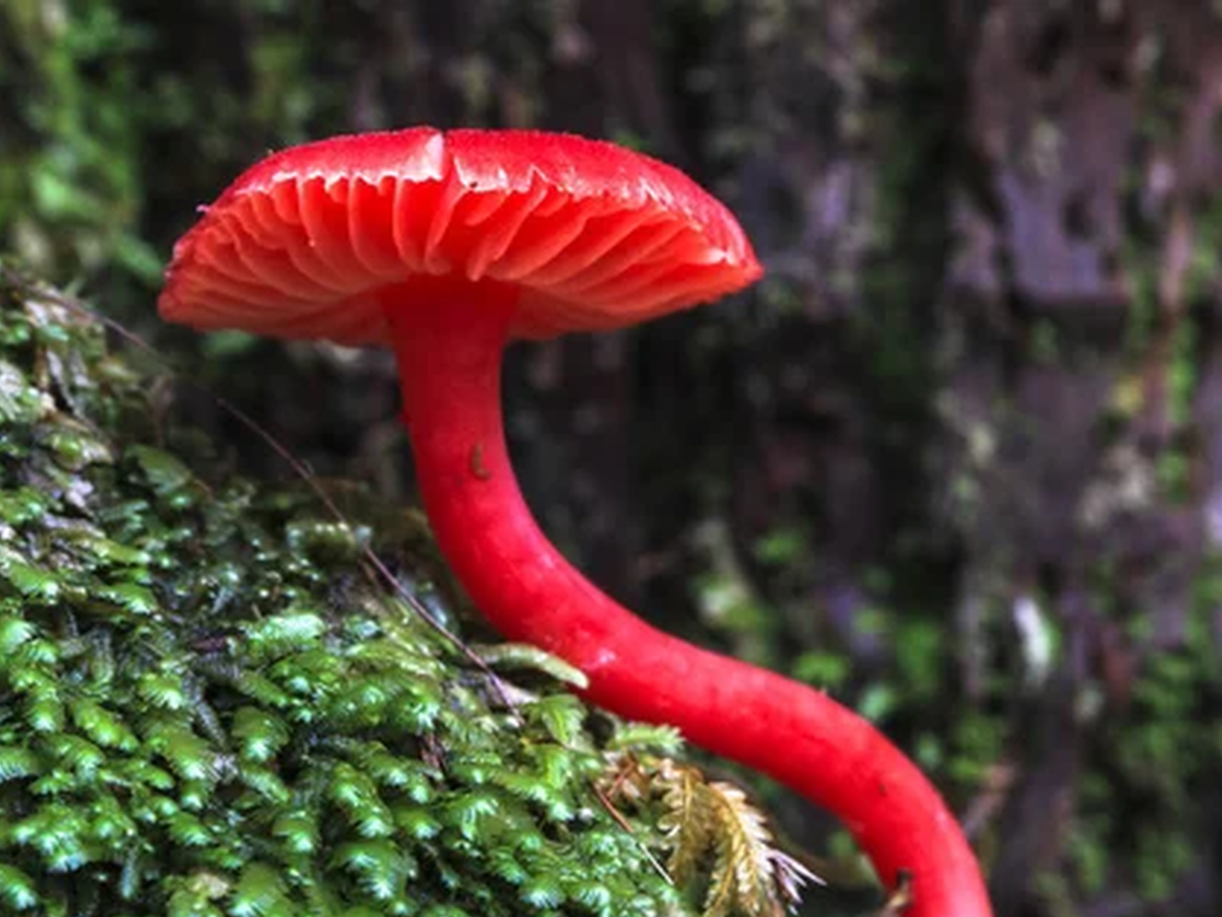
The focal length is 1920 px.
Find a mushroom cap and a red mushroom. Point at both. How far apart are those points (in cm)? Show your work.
Mushroom cap: pixel (455, 232), depth ≈ 9.5 cm
Red mushroom: pixel (452, 332), depth ≈ 10.3 cm
Offset across the image ≈ 0.4 cm
Depth offset = 10.3 - 9.5 = 0.8 cm
Total distance = √(offset across the image² + depth offset²) = √(0.4² + 0.8²) = 0.9 cm
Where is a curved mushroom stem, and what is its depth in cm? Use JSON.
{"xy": [669, 663], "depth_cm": 10.6}
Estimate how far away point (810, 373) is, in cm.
15.2
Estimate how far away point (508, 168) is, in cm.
8.9
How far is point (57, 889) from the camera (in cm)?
8.3
